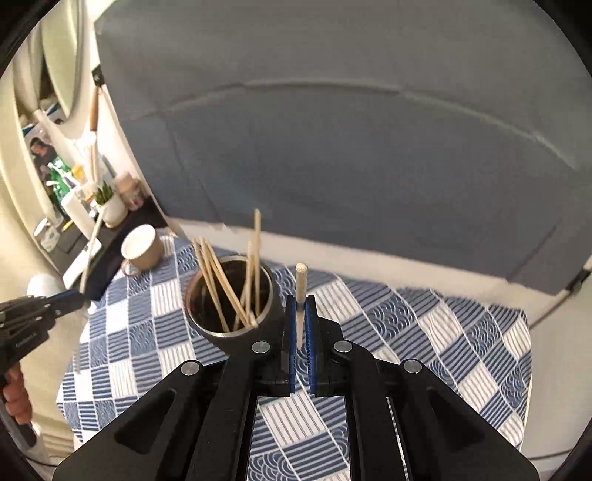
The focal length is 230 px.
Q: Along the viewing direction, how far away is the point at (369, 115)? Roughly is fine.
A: 24 centimetres
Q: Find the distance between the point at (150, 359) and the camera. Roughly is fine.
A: 32 centimetres
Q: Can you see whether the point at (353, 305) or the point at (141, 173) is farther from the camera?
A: The point at (141, 173)
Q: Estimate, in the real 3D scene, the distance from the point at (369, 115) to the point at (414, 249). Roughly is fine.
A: 26 centimetres
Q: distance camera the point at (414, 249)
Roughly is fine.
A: 39 centimetres
